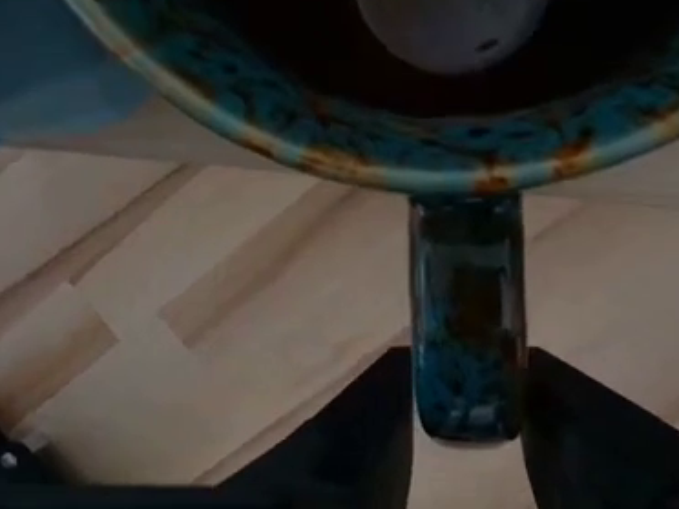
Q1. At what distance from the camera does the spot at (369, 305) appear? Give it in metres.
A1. Approximately 0.334 metres.

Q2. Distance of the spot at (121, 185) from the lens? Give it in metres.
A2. It's roughly 0.345 metres from the lens.

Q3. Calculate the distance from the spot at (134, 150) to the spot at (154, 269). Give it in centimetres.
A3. Estimated: 17.7 centimetres.

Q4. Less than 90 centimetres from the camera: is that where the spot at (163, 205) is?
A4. Yes

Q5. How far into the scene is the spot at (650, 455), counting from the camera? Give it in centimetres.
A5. 6.1 centimetres from the camera.

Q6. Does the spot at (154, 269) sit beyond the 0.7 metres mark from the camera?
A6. No

